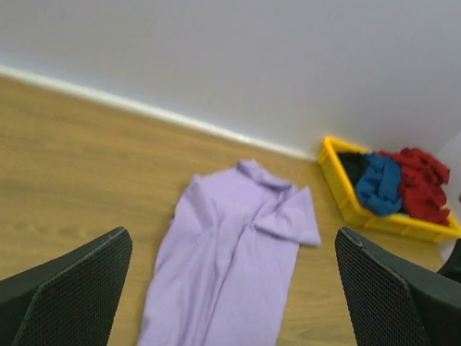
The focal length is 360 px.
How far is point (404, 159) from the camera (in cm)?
88.8
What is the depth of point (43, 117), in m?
0.61
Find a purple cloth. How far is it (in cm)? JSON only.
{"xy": [242, 221], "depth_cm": 64.9}
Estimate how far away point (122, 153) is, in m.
0.64
